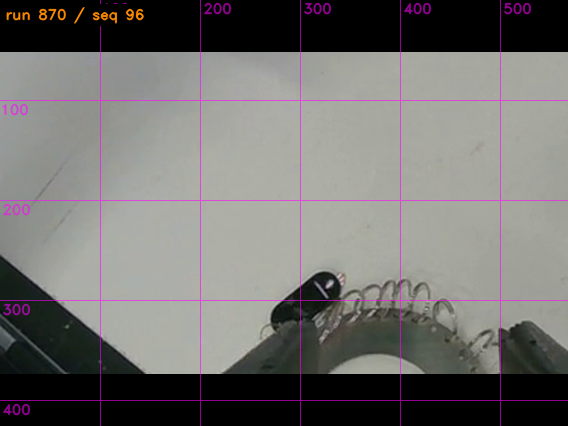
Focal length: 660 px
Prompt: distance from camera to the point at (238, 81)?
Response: Approx. 0.525 metres

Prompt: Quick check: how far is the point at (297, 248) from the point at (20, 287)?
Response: Approx. 0.231 metres

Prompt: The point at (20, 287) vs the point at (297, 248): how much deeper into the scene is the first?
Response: Approx. 0.106 metres

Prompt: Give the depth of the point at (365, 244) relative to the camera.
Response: Approx. 0.404 metres

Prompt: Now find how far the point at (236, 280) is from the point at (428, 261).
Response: Approx. 0.130 metres

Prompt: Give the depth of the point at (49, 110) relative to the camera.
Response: Approx. 0.618 metres

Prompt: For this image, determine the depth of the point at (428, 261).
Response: Approx. 0.377 metres

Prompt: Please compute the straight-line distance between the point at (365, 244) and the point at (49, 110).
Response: Approx. 0.343 metres

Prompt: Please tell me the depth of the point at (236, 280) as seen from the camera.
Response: Approx. 0.438 metres

